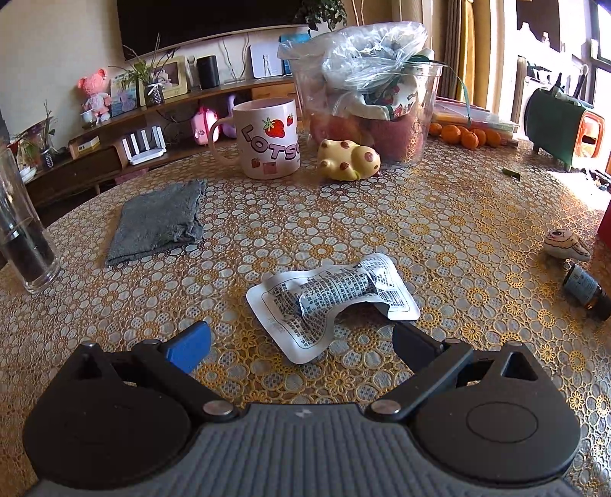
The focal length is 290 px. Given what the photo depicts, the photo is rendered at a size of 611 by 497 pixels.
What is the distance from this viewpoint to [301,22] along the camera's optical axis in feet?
4.273

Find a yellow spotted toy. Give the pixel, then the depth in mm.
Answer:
(349,160), 311 mm

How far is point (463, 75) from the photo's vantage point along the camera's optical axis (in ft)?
3.929

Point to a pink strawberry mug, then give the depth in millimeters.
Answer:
[265, 137], 320 millimeters

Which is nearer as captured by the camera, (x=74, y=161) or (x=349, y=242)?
(x=349, y=242)

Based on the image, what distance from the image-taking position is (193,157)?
463mm

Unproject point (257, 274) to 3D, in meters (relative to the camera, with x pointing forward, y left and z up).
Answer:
(0.227, 0.035, -0.016)

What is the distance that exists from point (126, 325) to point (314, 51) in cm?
35.4

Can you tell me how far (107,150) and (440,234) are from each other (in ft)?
5.846

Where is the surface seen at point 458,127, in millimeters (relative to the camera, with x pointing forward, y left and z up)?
(443, -295, 240)

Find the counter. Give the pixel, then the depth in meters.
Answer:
(439, 229), 0.254 meters

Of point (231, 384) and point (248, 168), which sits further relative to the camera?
point (248, 168)

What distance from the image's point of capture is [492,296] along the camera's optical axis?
0.609 ft

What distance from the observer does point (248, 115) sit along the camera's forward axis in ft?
0.999

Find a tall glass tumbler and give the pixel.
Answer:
(23, 237)

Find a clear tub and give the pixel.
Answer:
(367, 114)

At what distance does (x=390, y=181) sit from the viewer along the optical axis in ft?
1.096

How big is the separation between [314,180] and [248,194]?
0.272 feet

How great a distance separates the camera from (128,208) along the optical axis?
12.49 inches

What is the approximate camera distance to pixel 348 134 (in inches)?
13.50

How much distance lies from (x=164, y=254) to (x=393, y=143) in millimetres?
305

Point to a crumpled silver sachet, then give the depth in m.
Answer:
[332, 300], 0.181 m

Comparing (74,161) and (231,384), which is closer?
(231,384)
